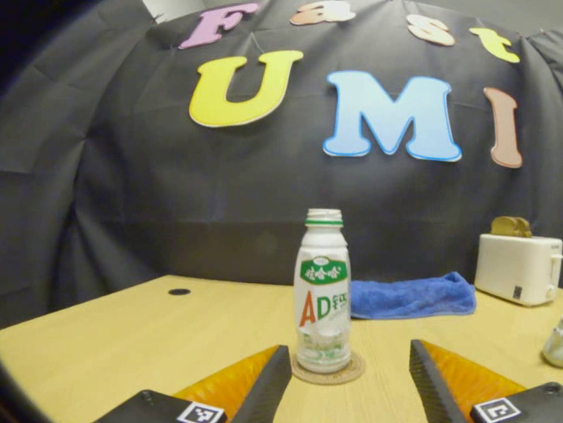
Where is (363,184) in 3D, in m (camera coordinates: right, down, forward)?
(0.210, -0.084, 0.654)

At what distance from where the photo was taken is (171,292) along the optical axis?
55.9 cm

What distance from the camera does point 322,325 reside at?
0.778ft

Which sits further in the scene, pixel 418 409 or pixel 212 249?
pixel 212 249

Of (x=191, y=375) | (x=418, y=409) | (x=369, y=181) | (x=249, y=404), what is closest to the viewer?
(x=249, y=404)

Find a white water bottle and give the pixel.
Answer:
(322,295)

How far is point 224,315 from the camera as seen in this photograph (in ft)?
1.445

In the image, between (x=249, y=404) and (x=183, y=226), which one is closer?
(x=249, y=404)

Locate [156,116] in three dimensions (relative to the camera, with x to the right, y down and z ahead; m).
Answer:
(-0.479, -0.393, 0.814)

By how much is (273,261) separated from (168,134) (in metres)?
0.587

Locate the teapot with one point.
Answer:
(557, 348)

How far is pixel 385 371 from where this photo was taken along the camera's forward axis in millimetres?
229

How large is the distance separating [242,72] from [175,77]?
0.296 metres

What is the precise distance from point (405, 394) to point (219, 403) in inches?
8.30

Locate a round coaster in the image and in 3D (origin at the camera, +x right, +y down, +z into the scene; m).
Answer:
(328, 372), at (0.040, 0.197, 0.232)

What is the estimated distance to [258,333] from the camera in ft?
1.222

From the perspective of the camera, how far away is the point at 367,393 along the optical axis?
191mm

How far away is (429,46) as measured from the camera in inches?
25.40

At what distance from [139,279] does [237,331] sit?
0.613m

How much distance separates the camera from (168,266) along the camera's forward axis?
30.47 inches
